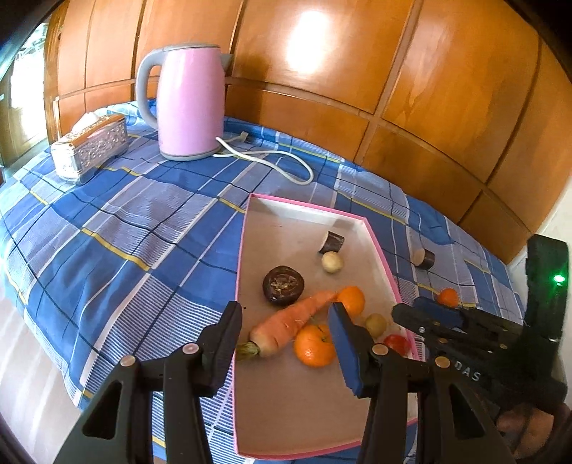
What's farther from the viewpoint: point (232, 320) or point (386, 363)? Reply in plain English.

Of point (232, 320) and point (386, 363), the one farther from the camera is point (232, 320).

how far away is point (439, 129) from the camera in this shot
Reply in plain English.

The distance between the camera and point (439, 129) comes out to 0.376 m.

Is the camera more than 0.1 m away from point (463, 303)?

yes

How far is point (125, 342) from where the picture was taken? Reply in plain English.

Measured from the camera, point (125, 342) is 0.151 m away.

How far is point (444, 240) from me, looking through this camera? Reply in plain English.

In this image, the depth of point (444, 240) is roughly 0.409 m.

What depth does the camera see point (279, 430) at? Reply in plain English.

Looking through the camera, point (279, 430) is about 0.137 m away.

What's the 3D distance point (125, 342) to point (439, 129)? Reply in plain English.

Point (125, 342) and point (439, 129) are 0.686 m apart.

